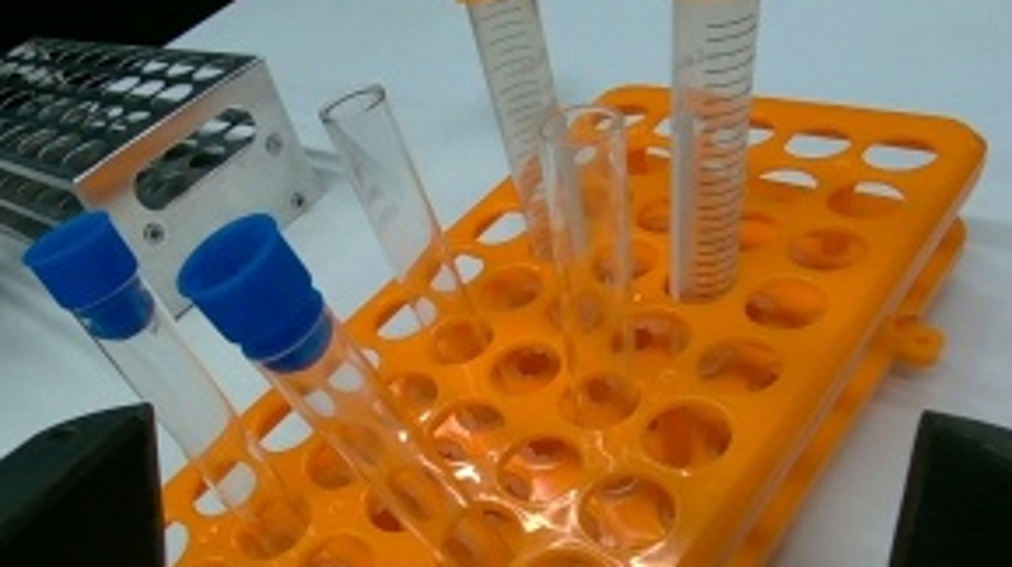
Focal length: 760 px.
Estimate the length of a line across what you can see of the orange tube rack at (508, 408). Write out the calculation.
Actual size ≈ 12.5 cm
Opposite edges: (353, 315), (764, 562)
Size in pixels = sqrt((764 - 353)^2 + (562 - 315)^2) = 480 px
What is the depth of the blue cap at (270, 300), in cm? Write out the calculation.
Actual size ≈ 2.3 cm
Opposite edges: (207, 237), (323, 353)
Size in pixels = sqrt((323 - 207)^2 + (353 - 237)^2) = 164 px
Depth = focal length * actual size / size in pixels = 760 * 2.3 / 164 = 10.7 cm
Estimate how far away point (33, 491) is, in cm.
6.9
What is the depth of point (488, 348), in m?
0.20
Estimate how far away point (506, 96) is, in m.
0.19
